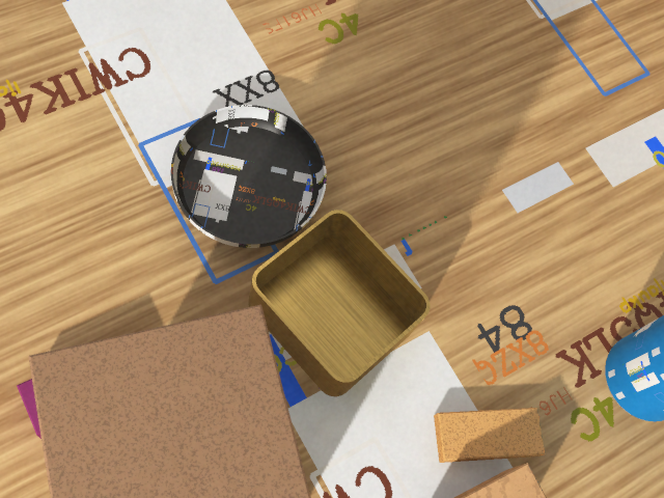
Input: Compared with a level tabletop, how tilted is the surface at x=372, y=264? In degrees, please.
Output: about 90 deg
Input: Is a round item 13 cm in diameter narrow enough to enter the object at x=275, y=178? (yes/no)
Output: no
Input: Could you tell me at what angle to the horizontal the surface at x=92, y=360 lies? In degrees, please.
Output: about 0 deg
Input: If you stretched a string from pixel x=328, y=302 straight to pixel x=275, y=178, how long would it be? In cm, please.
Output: about 8 cm
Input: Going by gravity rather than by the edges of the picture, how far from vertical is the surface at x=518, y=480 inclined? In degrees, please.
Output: about 90 deg
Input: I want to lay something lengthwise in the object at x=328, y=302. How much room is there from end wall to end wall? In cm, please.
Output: about 8 cm
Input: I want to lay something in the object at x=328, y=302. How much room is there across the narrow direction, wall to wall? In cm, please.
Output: about 7 cm
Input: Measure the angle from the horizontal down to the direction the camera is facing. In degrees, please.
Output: about 67 deg
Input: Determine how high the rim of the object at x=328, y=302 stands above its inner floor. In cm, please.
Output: about 4 cm
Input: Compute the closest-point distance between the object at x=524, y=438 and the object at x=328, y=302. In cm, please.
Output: about 4 cm
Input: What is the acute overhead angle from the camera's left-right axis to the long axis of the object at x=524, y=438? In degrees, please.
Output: about 4 deg
